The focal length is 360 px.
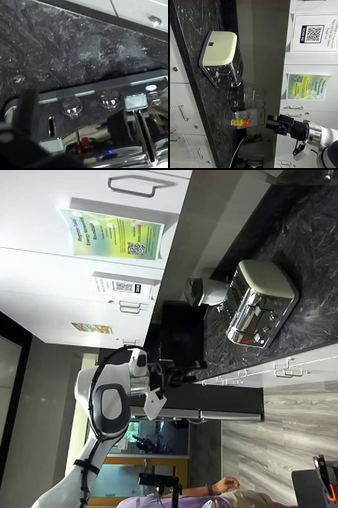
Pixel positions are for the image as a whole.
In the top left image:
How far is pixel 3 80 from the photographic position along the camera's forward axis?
551 mm

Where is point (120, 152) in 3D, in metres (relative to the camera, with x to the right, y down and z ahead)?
(0.049, 0.094, 0.507)

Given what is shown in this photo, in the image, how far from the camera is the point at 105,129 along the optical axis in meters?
0.52

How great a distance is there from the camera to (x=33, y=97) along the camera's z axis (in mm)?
146

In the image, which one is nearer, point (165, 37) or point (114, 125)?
point (114, 125)

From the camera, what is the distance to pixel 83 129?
20.79 inches

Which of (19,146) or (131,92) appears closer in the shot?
(19,146)

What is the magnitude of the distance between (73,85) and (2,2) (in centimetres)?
17.3

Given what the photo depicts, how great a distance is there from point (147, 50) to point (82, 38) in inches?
4.10

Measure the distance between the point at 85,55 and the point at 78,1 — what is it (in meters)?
0.09

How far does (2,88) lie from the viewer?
0.56 metres

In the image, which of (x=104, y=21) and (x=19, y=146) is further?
(x=104, y=21)

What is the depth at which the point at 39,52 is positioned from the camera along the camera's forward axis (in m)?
0.53

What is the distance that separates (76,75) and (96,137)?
103 mm

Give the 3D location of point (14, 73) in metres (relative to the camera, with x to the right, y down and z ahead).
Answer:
(-0.106, -0.016, 0.546)

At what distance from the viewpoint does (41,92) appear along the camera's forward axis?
57.1 cm

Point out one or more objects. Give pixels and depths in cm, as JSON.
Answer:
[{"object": "lit lamp", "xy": [152, 86], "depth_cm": 55.1}]

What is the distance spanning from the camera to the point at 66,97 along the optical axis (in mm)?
547
